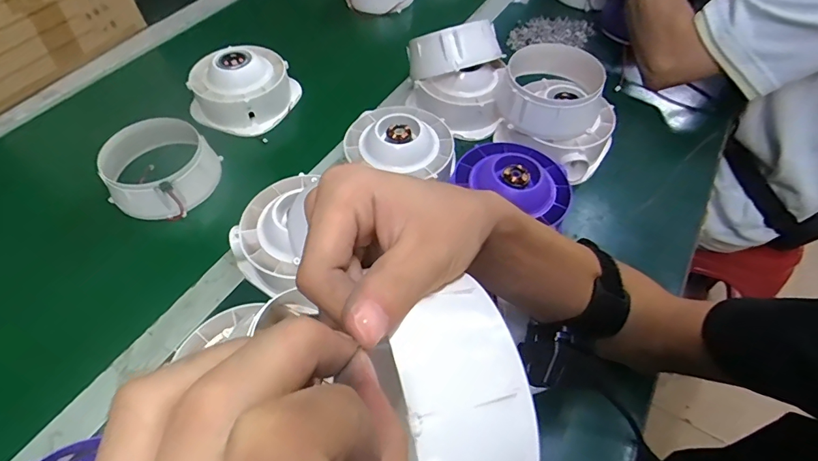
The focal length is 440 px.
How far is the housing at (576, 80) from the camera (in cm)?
53.9
